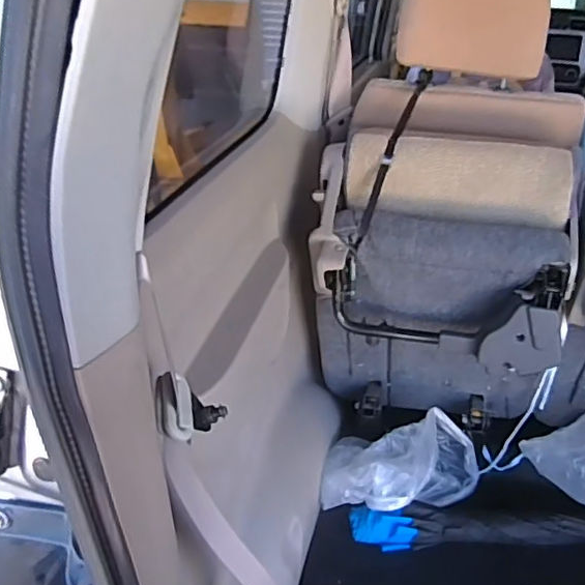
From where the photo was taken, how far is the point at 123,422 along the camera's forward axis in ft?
1.352

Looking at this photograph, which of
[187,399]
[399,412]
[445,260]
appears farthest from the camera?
[399,412]

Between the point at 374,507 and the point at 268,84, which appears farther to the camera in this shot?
the point at 268,84

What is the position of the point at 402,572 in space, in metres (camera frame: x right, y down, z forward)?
(0.219, 0.561, 1.077)

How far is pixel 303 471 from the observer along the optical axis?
114.5 cm

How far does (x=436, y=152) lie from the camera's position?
3.448ft

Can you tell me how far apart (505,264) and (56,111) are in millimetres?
825

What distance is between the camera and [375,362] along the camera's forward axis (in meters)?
1.307

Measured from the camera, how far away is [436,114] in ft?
3.937

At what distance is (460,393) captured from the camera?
4.274 feet

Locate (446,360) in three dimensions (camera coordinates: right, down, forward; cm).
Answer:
(35.4, 15.7, 127.8)

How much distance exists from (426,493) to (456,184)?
0.617 m

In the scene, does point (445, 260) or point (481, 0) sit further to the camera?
point (481, 0)

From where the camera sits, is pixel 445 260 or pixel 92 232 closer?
pixel 92 232

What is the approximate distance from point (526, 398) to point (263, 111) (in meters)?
0.811

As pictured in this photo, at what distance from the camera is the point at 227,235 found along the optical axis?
0.889m

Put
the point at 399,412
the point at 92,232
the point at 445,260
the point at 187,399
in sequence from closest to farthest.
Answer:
the point at 92,232 → the point at 187,399 → the point at 445,260 → the point at 399,412

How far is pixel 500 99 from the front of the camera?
1.168 meters

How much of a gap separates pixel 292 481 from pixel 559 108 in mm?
897

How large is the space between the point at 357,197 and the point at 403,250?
0.156 metres

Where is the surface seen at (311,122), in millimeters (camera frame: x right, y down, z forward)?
(48, -334, 1248)

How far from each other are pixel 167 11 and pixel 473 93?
36.04 inches

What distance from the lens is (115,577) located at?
39.6 centimetres
